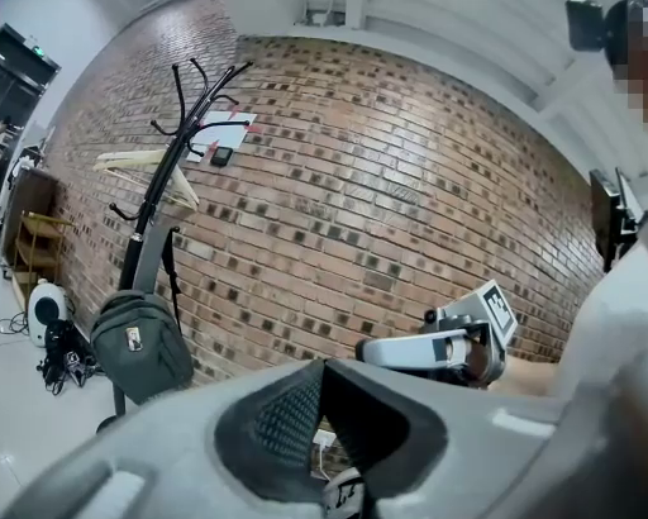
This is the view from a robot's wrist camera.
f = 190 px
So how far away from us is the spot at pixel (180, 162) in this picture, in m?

0.769 meters, roughly.

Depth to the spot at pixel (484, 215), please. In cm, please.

About 70.7 centimeters.

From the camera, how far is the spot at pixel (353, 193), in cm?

It's 72.6 centimeters away.

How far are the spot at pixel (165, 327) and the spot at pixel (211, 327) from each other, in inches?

roughly 9.4 inches

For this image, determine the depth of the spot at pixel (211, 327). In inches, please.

Estimated at 27.2 inches.

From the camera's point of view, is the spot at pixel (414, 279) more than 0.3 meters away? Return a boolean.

True

